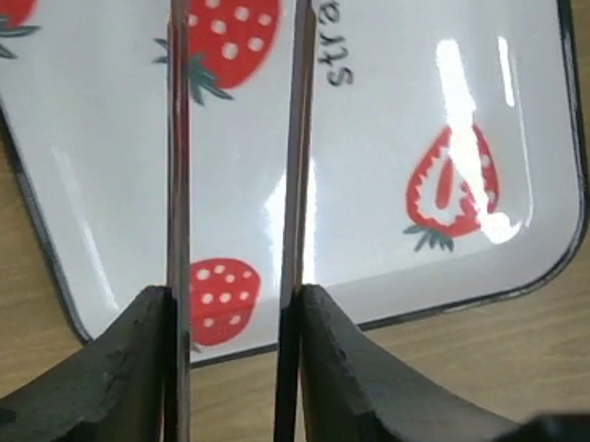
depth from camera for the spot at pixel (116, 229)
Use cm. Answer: 31.5
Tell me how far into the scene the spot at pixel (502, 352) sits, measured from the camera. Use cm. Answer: 35.6
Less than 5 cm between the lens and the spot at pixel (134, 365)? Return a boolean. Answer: False
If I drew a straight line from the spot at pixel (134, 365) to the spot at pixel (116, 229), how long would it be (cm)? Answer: 23.0
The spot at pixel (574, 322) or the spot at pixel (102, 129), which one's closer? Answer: spot at pixel (102, 129)
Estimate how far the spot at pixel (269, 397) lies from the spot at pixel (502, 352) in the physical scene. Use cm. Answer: 13.1
